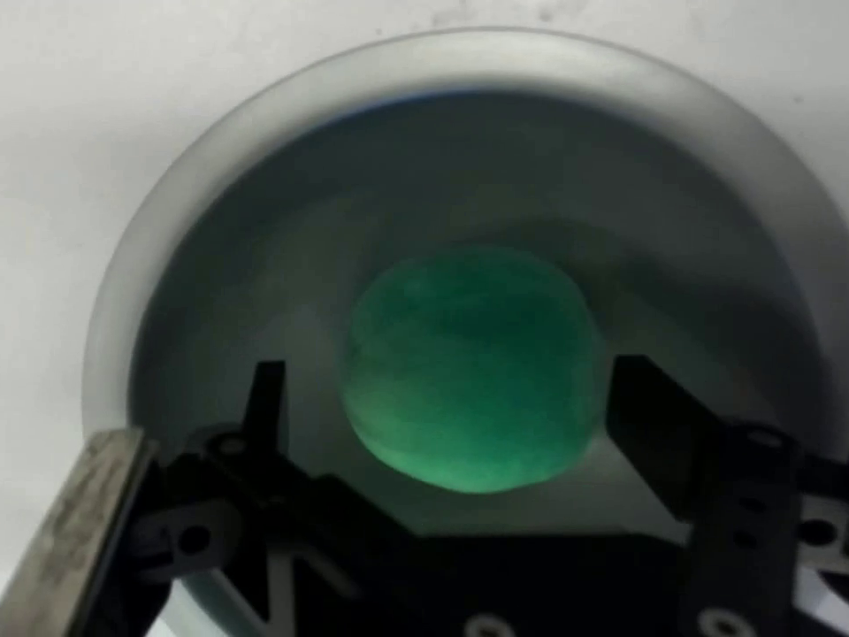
true width of the green plush toy located at (x=474, y=367): 57 millimeters
the green plush toy located at (x=474, y=367) camera range: 132 millimeters
the sink located at (x=496, y=57) depth (from camera): 129 millimeters
